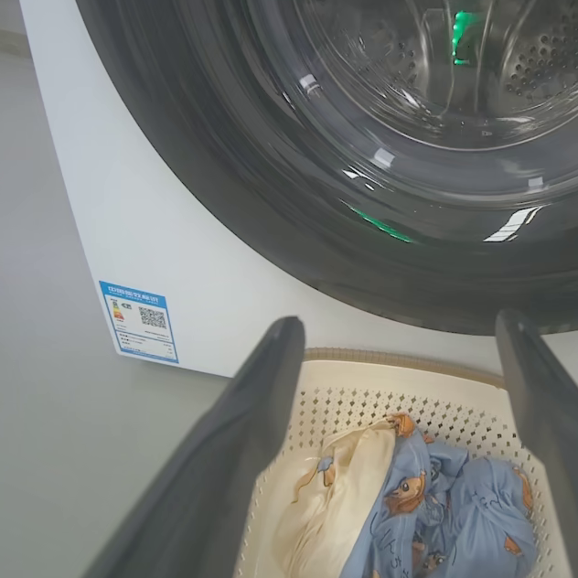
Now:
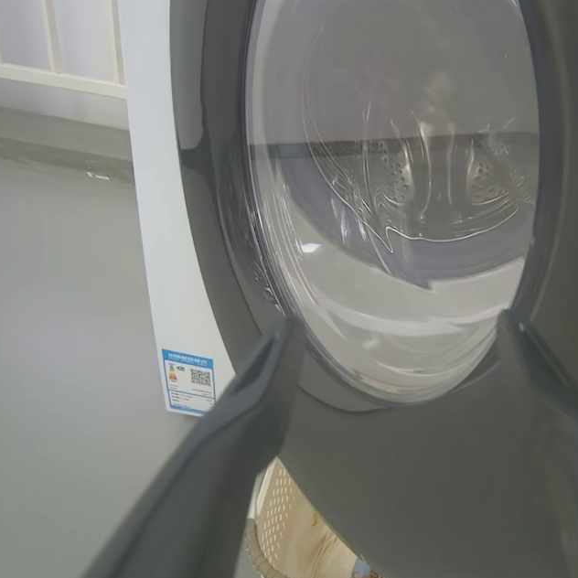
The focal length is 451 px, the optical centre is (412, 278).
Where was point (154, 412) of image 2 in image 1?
[104, 357]
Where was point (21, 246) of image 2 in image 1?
out of view
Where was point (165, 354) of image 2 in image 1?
[104, 287]
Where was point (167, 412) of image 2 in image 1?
[120, 357]
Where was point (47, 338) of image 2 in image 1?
out of view
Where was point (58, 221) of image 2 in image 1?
[4, 118]
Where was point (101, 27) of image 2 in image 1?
out of view
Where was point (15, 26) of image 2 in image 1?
out of view
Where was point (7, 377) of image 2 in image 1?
out of view
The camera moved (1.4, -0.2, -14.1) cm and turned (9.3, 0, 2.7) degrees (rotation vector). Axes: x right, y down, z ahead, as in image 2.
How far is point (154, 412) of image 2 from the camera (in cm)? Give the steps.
In image 1: (104, 357)
Lens distortion: small
With the camera's turn undone = (104, 357) rotated by (-9.3, 0, -2.7) degrees = (96, 451)
Parallax in x = 96 - 154 = -58 px
Pixels from centre = 96 - 412 = -316 px
Depth = (focal length * move right - pixels from centre * move ahead) / parallax = (451 * 1.4 - (-316) * (-14.1)) / (-58) = (631.4 - 4455.6) / (-58) = -3824.2 / (-58) = 65.9 cm
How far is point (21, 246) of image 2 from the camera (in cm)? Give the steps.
In image 1: out of view, so can't triangulate
Depth ≈ 94.2 cm
